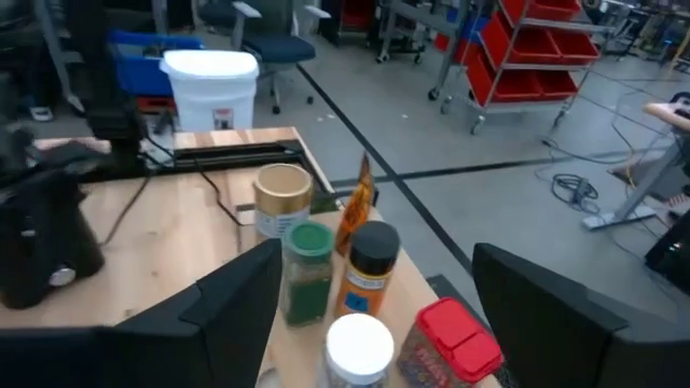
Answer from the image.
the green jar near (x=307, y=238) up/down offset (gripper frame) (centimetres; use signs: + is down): +8.5
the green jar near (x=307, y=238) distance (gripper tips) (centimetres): 19.9
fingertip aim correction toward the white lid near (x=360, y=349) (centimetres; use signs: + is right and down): -0.2, +11.9
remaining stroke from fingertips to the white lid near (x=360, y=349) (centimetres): 8.3
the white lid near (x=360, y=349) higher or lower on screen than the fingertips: lower
